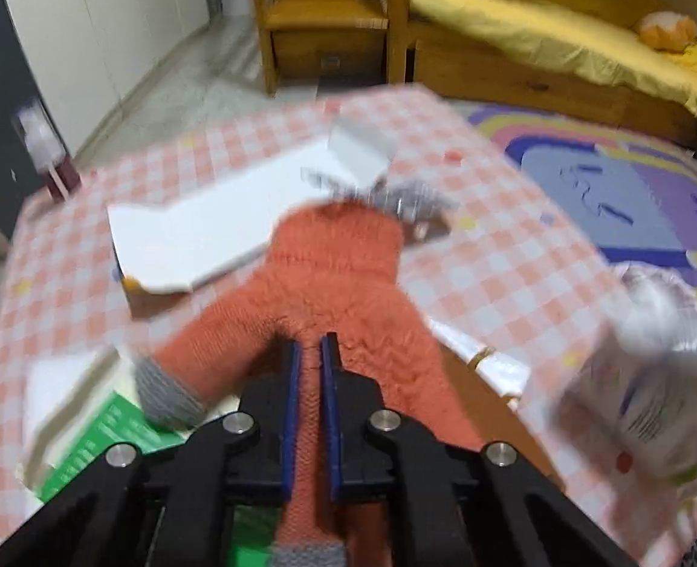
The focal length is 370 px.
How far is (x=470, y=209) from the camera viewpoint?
0.810ft

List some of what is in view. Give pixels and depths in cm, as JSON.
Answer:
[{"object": "checked table", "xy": [479, 264], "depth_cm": 21.8}, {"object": "orange knitted glove", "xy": [340, 270], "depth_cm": 17.2}]

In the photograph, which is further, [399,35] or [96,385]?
[399,35]

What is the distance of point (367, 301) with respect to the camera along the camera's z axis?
0.149 meters

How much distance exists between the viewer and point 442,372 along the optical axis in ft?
0.409

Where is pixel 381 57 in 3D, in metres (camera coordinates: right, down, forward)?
(0.137, -0.804, 1.159)

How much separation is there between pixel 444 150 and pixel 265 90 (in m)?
1.183

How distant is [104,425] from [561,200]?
106.2cm

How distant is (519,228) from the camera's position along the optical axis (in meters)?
0.237

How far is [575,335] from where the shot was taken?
0.188 metres

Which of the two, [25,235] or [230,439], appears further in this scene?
[25,235]

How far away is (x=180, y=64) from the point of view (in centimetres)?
146.6

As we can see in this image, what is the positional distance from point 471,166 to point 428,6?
38.33 inches

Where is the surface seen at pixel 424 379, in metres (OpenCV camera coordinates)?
(0.026, 0.033, 0.123)

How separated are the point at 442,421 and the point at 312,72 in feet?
4.598

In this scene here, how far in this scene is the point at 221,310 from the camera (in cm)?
13.5

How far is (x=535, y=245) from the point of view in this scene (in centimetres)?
22.8

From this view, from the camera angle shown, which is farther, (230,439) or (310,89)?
(310,89)
